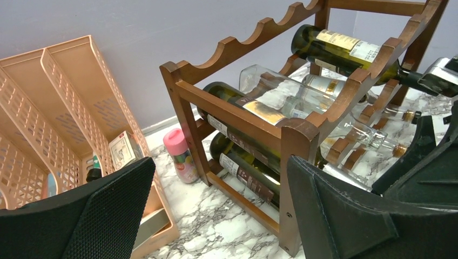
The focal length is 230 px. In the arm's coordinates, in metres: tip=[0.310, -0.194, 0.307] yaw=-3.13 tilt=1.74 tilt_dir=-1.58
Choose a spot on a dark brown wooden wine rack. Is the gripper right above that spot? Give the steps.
Dark brown wooden wine rack: pixel (305, 131)
Going straight down, the gripper lands: below the picture
Gap right in the picture: about 0.067 m
Gap up in the picture: about 0.044 m
Picture right, in the arm's axes = (cos(yaw), sin(yaw)) = (cos(-3.13), sin(-3.13)) = (-1.000, -0.012)
Picture up, in the arm's axes = (-sin(yaw), cos(yaw)) = (0.012, -1.000)
Move = gap right * picture right + gap up * picture up = 0.067 * (-1.000, -0.012) + 0.044 * (0.012, -1.000) = (-0.066, -0.045) m
Goal = tip + move = (0.310, -0.194) + (-0.066, -0.045) = (0.244, -0.239) m
Distance to move = sqrt((-0.066)^2 + (-0.045)^2) = 0.080 m
Lined up (within 0.02 m)? 0.080 >= 0.02, so no
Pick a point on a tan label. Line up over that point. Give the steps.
Tan label: pixel (336, 39)
Going straight down, the gripper lands: below the picture
Gap right in the picture: about 0.216 m
Gap up in the picture: about 0.384 m
Picture right, in the arm's axes = (cos(yaw), sin(yaw)) = (cos(-3.13), sin(-3.13)) = (-1.000, -0.012)
Picture up, in the arm's axes = (-sin(yaw), cos(yaw)) = (0.012, -1.000)
Move = gap right * picture right + gap up * picture up = 0.216 * (-1.000, -0.012) + 0.384 * (0.012, -1.000) = (-0.211, -0.387) m
Goal = tip + move = (0.310, -0.194) + (-0.211, -0.387) = (0.099, -0.581) m
Distance to move = sqrt((-0.211)^2 + (-0.387)^2) = 0.441 m
Already lined up (within 0.02 m)? 0.441 >= 0.02, so no
